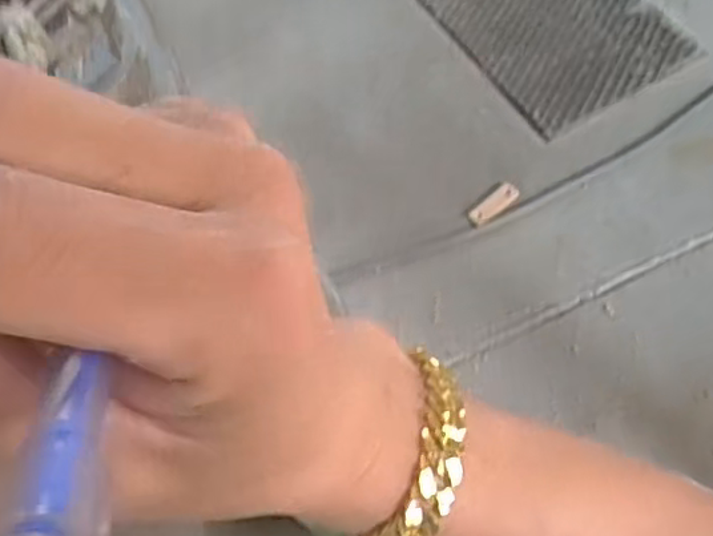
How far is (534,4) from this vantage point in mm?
1382

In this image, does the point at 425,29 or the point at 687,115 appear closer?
the point at 687,115

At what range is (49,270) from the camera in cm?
9.8

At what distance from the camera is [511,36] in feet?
4.42

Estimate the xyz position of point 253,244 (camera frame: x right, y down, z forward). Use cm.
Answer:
(-1.5, -0.3, 11.5)

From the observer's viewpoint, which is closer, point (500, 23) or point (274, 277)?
point (274, 277)

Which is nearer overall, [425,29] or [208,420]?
[208,420]

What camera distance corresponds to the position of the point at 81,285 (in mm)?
100

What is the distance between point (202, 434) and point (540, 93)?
1.22 m

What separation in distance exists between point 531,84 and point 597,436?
23.90 inches

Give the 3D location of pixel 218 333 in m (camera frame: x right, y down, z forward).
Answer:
(-0.020, 0.009, 0.113)

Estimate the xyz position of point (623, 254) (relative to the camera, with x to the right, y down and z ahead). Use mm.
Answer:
(361, -17, 1060)

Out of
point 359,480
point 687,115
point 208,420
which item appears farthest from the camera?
point 687,115

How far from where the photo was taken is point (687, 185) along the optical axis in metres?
1.13

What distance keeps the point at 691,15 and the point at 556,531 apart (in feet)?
4.44

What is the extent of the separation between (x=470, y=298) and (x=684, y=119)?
1.505 feet

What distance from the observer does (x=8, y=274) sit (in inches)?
3.79

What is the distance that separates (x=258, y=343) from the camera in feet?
0.38

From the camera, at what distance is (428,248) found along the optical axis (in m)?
1.13

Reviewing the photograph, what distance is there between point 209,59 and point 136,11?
0.433 ft

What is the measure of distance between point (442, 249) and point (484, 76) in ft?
1.10

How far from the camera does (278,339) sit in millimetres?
119

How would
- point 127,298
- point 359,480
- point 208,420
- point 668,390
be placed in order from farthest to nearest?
point 668,390 → point 359,480 → point 208,420 → point 127,298
